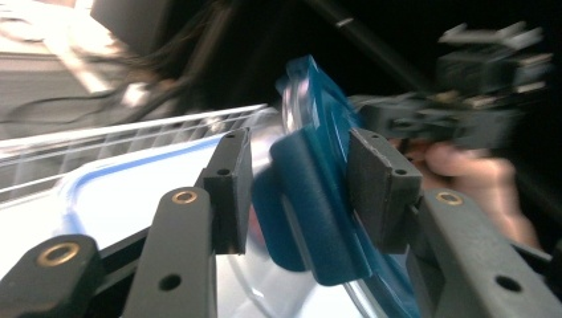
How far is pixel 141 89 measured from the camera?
6.030 ft

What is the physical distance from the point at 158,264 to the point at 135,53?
1.941 m

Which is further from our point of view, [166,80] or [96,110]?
[166,80]

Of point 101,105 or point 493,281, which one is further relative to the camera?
point 101,105

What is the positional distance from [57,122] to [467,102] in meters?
1.636

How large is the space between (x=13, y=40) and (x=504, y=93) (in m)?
2.076

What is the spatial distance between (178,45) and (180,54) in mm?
75

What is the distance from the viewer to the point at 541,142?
1067 mm

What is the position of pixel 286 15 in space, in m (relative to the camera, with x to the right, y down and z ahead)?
(0.029, -0.729, 1.451)

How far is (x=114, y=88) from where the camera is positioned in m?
1.703

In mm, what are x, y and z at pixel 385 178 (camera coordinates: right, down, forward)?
(29, 5, 81)

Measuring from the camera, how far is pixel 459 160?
7.96 inches

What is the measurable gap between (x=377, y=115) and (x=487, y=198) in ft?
0.376

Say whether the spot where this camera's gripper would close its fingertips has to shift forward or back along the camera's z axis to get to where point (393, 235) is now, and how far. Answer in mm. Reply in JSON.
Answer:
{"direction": "back", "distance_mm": 29}

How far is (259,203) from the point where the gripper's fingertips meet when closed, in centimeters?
2.6

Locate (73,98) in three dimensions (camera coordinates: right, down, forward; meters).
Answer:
(-1.075, -0.314, 1.477)

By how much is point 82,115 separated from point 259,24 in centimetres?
102.2

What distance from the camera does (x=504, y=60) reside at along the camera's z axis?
20.5 cm

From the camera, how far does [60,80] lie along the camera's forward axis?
150.0 centimetres

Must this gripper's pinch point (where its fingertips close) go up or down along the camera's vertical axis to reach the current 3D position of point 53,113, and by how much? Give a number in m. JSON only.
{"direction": "up", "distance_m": 0.220}

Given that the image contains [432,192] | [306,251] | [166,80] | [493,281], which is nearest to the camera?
[493,281]

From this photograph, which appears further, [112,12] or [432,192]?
[112,12]

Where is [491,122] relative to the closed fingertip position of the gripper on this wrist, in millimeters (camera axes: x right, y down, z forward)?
(136, -28, 87)

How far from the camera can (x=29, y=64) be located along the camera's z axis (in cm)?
144.9

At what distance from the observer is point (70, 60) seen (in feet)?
5.339

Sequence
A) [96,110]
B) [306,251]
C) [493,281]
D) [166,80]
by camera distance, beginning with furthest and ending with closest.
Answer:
[166,80], [96,110], [306,251], [493,281]

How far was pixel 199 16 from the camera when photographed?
1.744m
